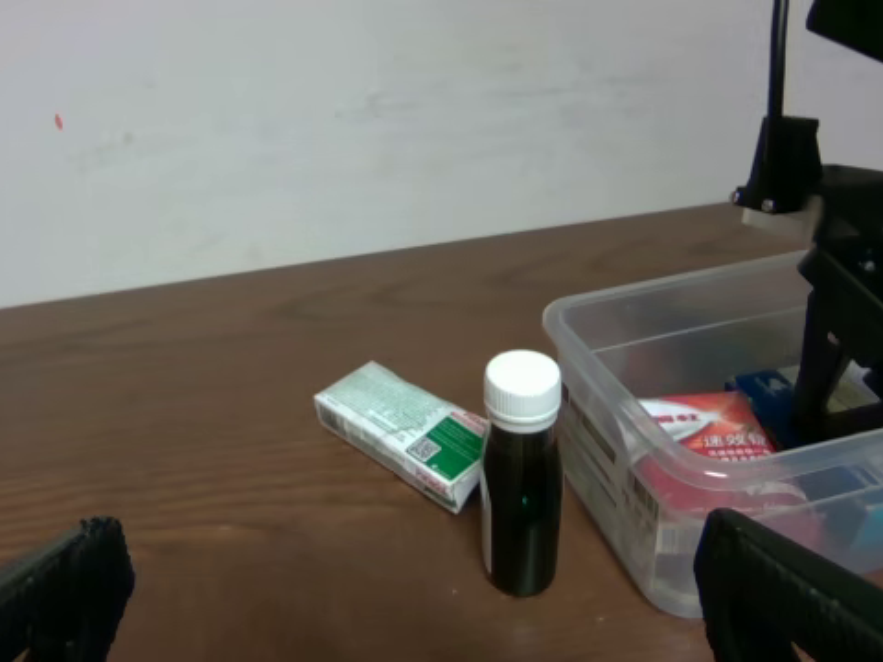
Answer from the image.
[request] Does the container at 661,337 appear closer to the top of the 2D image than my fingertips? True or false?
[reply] True.
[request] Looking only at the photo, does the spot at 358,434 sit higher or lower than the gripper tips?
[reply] In the photo, the spot at 358,434 appears higher than the gripper tips.
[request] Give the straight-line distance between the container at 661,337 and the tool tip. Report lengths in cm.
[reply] Estimated at 28.0 centimetres.
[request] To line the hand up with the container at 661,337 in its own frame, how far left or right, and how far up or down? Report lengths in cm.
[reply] It's 14.6 centimetres right and 7.7 centimetres down in the gripper's frame.
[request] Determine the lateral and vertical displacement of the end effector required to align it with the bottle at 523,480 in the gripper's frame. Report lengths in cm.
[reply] The alignment correction needed for the bottle at 523,480 in gripper coordinates is 5.0 centimetres right and 8.7 centimetres down.
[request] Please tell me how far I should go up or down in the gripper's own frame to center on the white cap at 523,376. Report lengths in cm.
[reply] Shift 4.4 centimetres down.
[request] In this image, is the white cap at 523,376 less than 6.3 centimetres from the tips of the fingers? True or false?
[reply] False.
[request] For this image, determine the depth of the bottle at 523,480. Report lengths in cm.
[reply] Its depth is about 23.9 centimetres.
